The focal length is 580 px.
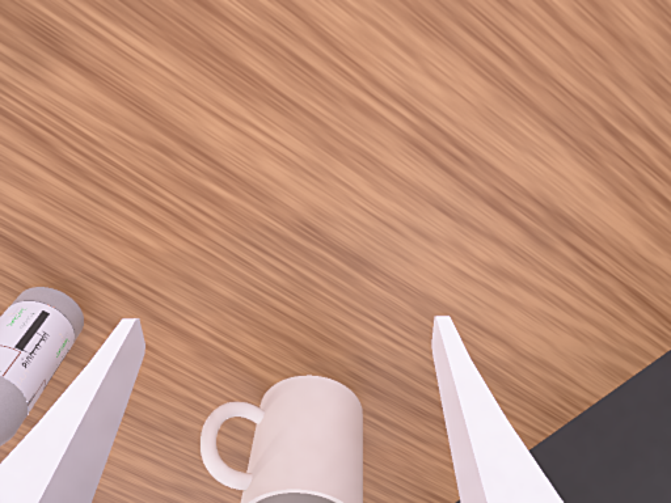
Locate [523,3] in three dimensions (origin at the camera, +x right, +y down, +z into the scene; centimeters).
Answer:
(8.9, -11.8, 27.6)

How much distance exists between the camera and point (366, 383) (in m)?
0.409

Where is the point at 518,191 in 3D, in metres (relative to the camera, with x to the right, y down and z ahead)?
(0.103, -0.034, 0.327)

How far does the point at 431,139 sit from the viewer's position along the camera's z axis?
31.3 centimetres

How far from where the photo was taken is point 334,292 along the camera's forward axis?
0.369 metres

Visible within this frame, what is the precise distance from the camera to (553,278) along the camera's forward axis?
1.170 feet

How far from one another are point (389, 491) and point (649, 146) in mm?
324

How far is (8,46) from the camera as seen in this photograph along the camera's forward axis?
0.296 metres

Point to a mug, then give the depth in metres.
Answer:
(295,444), 0.357 metres

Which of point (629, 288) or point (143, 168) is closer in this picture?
point (143, 168)

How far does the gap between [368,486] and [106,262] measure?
0.892 feet

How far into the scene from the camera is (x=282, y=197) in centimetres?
33.5

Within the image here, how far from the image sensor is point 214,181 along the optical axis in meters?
0.331

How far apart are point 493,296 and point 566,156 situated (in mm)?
98

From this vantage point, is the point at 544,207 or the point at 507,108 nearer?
the point at 507,108

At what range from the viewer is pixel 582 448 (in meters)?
0.822

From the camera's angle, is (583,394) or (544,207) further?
(583,394)

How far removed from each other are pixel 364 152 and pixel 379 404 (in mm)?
194
